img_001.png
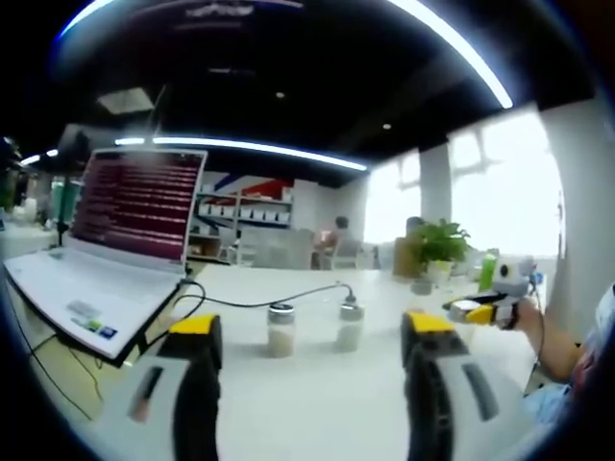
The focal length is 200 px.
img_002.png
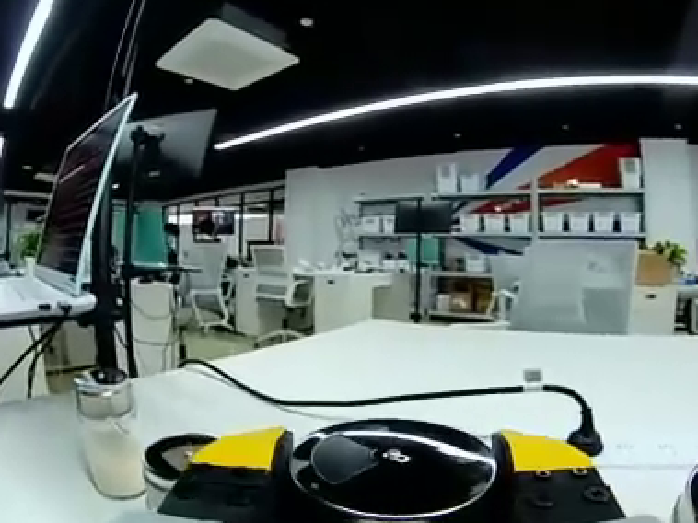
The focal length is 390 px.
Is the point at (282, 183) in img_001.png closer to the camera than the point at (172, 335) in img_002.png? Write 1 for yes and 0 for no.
0
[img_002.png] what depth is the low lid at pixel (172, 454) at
0.14 m
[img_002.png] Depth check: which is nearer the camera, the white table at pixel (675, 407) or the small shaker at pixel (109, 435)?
the small shaker
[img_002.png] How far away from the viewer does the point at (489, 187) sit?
4.75 m
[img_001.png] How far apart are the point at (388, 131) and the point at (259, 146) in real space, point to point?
2.26 m
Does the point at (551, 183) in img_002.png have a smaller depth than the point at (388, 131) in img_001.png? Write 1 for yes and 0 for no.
0
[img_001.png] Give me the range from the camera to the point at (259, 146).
3.36 m
